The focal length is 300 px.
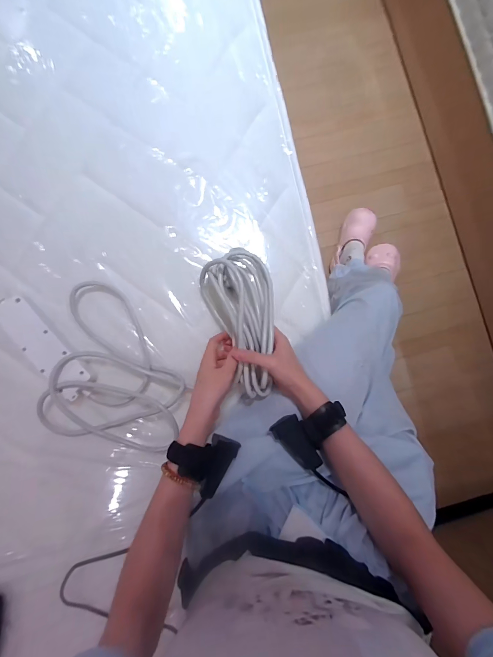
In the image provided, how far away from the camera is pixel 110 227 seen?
1.650 ft

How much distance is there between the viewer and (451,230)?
3.474 ft

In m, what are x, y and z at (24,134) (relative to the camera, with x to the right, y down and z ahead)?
(-0.387, -0.337, 0.522)

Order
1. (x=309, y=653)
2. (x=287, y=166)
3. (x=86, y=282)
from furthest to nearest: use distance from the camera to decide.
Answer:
(x=287, y=166), (x=86, y=282), (x=309, y=653)

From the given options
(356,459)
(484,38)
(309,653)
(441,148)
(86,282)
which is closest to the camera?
(309,653)

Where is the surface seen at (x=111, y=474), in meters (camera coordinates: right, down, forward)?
(-0.230, 0.248, 0.512)

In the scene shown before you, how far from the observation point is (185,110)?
20.94 inches

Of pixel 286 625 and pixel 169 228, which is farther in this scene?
pixel 169 228

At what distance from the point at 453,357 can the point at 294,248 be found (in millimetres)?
840

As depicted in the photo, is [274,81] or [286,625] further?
[274,81]

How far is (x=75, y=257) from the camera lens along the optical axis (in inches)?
19.19

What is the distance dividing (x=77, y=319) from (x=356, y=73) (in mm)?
1286

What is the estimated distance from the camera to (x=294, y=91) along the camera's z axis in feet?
3.813

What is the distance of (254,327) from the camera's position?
0.463 m

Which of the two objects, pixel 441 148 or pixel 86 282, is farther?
pixel 441 148

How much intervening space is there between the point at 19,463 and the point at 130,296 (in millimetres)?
325

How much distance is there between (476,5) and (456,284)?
2.446ft

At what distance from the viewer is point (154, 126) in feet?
1.718

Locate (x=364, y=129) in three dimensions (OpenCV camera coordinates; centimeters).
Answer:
(44.4, -74.8, 112.7)

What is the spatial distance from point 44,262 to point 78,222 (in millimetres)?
86

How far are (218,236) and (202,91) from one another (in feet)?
0.899

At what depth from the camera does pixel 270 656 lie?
0.199 meters

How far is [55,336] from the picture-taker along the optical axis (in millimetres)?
464
